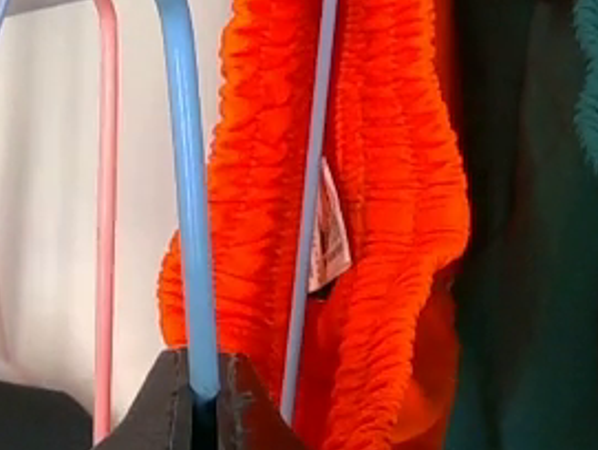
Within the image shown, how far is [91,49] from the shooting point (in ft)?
2.39

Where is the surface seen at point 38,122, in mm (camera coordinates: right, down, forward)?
(-216, -90, 717)

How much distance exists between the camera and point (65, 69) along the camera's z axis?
2.393ft

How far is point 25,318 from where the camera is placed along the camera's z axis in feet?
2.13

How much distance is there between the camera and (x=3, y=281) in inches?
26.14

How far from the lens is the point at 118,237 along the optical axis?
26.09 inches

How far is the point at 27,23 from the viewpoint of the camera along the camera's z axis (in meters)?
0.75

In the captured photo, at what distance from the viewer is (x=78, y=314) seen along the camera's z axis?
25.51 inches

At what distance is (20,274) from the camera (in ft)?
2.18

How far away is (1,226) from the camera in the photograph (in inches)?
26.86
